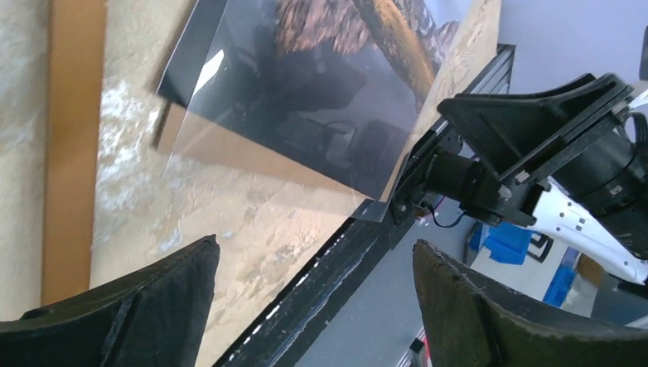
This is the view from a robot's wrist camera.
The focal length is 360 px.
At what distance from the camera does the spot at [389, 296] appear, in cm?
59.0 centimeters

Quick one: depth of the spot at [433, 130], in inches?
19.6 inches

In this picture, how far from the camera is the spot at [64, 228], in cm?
18.2 centimeters

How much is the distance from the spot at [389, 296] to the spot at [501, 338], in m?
0.550 meters

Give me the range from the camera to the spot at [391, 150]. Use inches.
16.5 inches

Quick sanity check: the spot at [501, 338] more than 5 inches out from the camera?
No

